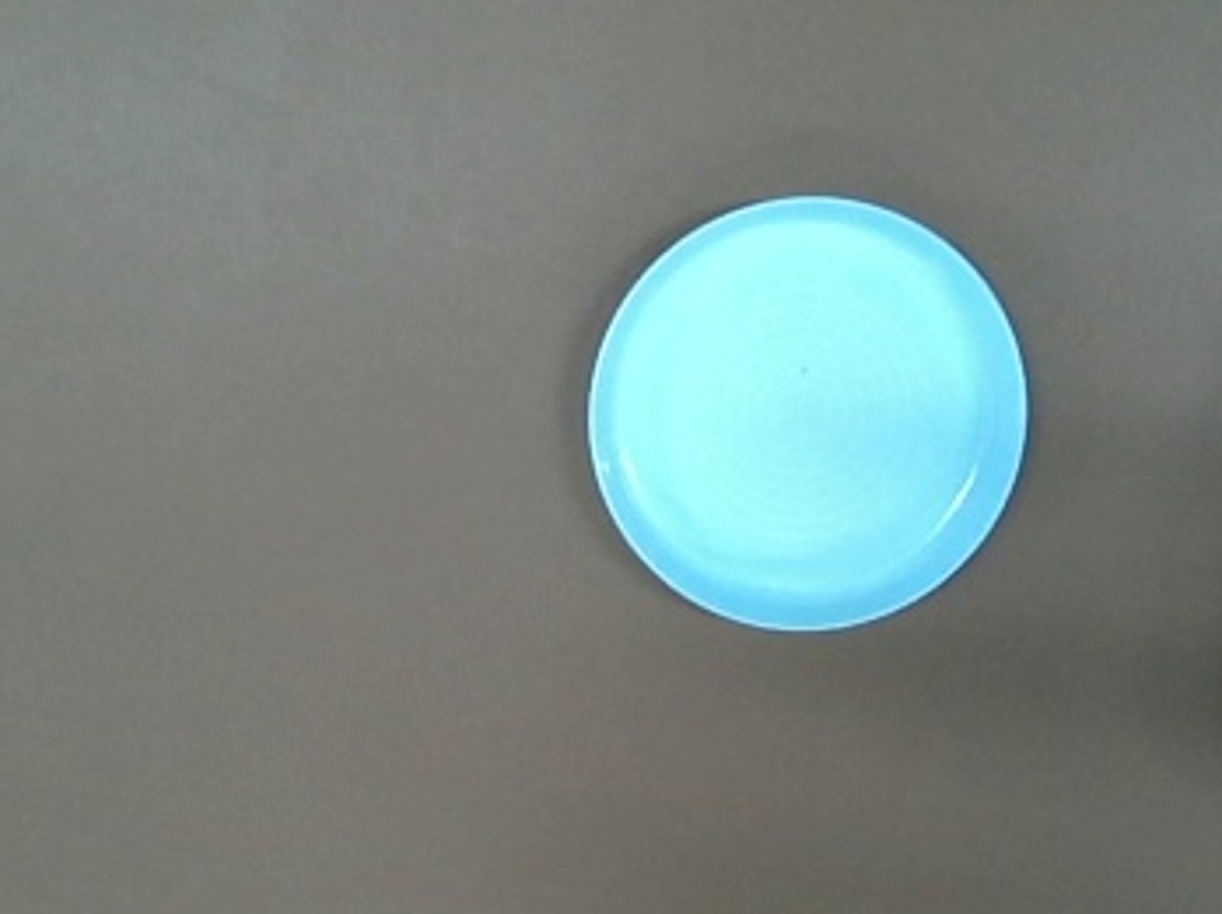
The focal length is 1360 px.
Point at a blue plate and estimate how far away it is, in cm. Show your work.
Location: (810, 411)
Endpoints: (586, 414), (1027, 414)
Size in the image = 1027 - 586 = 441 px
Real size ≈ 18.7 cm
Depth = focal length · real size / size in the image = 1360 · 18.7 / 441 = 57.7 cm
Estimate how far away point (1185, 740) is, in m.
0.616
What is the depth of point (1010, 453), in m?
0.577
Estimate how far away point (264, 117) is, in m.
0.582
